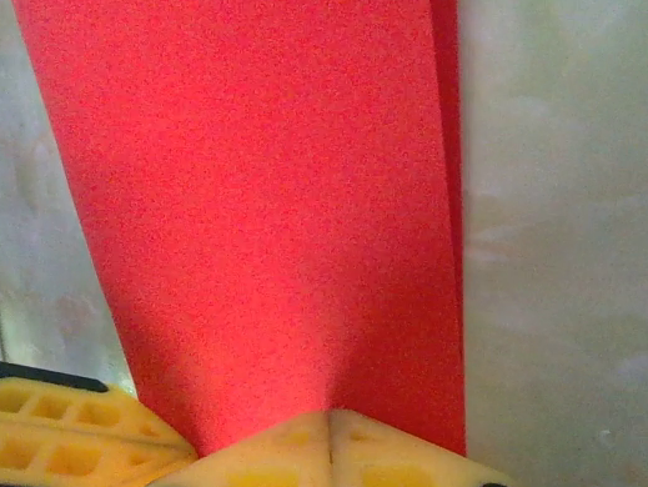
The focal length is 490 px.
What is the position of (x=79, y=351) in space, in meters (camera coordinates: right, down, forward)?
(-0.082, 0.036, 0.161)

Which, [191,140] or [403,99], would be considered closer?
[403,99]

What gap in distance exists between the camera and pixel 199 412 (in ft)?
0.40

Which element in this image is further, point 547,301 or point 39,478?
point 39,478

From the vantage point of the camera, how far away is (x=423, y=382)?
7.8 centimetres

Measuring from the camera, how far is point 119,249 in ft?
0.41

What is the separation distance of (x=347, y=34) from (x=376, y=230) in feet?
0.10

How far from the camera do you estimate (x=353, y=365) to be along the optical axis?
0.284 feet

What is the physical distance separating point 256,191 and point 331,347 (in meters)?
0.03

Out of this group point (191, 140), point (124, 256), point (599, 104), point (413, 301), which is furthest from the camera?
point (124, 256)

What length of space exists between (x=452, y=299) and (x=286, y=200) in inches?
1.30

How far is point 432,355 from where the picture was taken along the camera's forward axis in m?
0.08

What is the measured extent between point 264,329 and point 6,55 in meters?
0.11

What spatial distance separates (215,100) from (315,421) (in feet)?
0.20

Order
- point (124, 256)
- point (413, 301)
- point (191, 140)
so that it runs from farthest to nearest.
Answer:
point (124, 256) > point (191, 140) > point (413, 301)

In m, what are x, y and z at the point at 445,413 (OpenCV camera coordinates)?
(0.019, 0.027, 0.078)

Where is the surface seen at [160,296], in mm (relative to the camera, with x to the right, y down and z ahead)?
(-40, 13, 119)

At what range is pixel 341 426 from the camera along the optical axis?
0.08m

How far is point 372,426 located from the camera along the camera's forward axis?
0.268 ft

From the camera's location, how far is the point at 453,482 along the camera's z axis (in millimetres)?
64

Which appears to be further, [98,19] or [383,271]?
[98,19]

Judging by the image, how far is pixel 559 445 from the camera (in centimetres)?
6.7

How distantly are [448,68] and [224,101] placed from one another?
4.3cm
